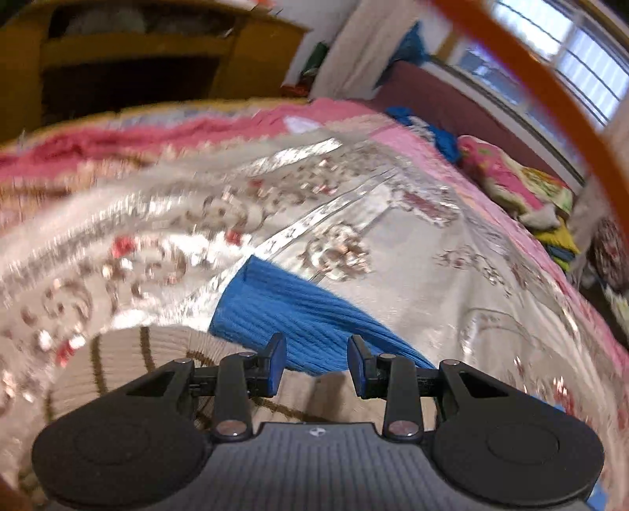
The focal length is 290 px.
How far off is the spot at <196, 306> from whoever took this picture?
19.5 cm.
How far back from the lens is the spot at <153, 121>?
34.0 cm.
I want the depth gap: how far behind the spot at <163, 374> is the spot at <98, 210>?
11.9 cm.
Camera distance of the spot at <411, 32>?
146.6 cm.
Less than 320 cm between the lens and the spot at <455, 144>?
Yep.
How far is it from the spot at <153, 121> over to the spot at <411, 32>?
206.2 cm.
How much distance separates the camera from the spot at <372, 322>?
20.7 cm.
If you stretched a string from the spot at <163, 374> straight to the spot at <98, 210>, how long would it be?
20.5 cm.
